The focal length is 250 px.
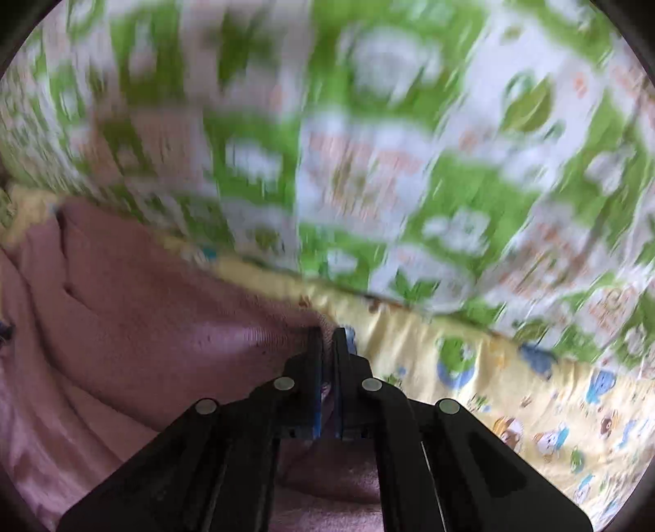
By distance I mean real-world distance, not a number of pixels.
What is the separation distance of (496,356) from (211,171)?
18.4 centimetres

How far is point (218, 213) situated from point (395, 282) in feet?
0.340

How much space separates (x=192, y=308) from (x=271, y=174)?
7.8 centimetres

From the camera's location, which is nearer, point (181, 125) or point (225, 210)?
point (181, 125)

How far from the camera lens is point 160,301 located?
4.58 inches

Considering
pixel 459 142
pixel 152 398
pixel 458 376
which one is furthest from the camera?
pixel 458 376

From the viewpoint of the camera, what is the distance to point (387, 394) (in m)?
0.069

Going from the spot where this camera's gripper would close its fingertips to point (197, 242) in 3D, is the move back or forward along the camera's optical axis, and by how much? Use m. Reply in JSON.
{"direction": "forward", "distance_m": 0.021}

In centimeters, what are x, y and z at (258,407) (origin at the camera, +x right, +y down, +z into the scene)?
(-1.9, 4.0, 6.4)

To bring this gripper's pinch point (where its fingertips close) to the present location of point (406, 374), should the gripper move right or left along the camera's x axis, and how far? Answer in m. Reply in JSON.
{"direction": "right", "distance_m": 0.040}

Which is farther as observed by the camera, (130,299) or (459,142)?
(130,299)

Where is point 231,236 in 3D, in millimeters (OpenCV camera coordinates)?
(-54, -20, 140)

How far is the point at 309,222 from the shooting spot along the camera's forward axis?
0.118 meters

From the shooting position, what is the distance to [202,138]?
0.094 meters

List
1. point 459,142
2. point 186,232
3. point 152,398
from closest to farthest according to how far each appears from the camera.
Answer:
point 459,142 → point 152,398 → point 186,232

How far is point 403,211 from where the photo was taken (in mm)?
99

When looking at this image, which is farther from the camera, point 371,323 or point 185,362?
point 371,323

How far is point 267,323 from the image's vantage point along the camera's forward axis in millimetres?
118

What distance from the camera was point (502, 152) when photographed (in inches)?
2.55

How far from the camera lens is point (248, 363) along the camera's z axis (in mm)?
108

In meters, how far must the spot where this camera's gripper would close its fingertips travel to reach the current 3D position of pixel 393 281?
0.047

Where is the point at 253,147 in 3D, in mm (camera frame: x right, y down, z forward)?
(-30, -51, 94)

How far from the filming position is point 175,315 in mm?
114

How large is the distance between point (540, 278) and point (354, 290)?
0.333ft

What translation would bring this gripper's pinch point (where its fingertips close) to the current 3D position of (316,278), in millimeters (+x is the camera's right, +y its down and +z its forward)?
(-6, -32, 16)

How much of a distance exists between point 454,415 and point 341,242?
90 mm
